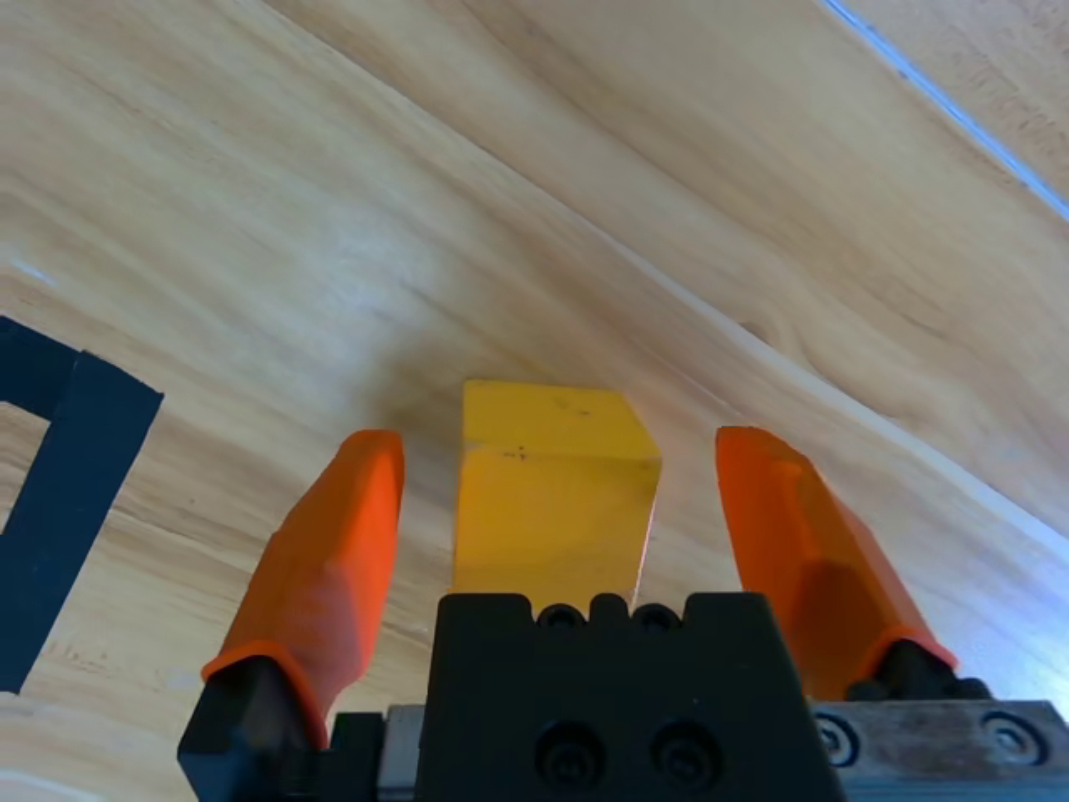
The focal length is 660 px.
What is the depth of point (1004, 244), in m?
0.16
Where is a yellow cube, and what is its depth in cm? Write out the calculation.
Location: (552, 485)
Opposite edges: (458, 492), (653, 504)
Size in pixels = √((653 − 458)² + (504 − 492)²) = 195 px
Actual size ≈ 3.8 cm
Depth = focal length × actual size ÷ size in pixels = 660 × 3.8 ÷ 195 = 12.9 cm
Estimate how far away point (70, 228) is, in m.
0.14
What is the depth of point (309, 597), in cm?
9.5
